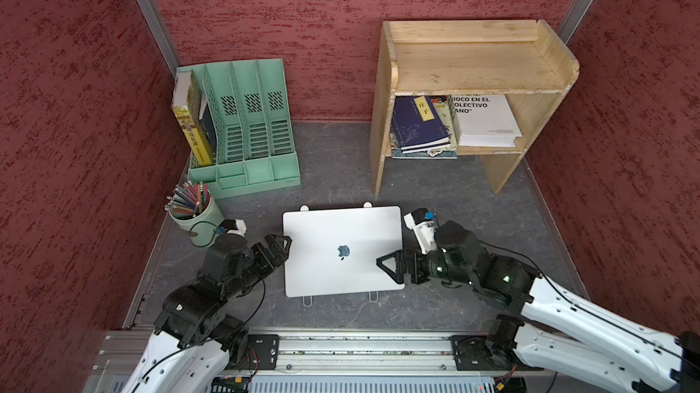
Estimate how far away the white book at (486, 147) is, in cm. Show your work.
Real span ≈ 15.3 cm
Endpoints: (458, 147), (514, 147)
Apparent span = 514 - 458 = 56 px
Focal length ≈ 320 px
Distance = focal length * real span / apparent span = 320 * 15.3 / 56 = 87.4 cm
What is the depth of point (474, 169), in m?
1.107
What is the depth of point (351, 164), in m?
1.113
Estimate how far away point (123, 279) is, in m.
0.830
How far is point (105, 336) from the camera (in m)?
0.780
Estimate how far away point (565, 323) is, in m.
0.486
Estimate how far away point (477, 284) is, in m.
0.563
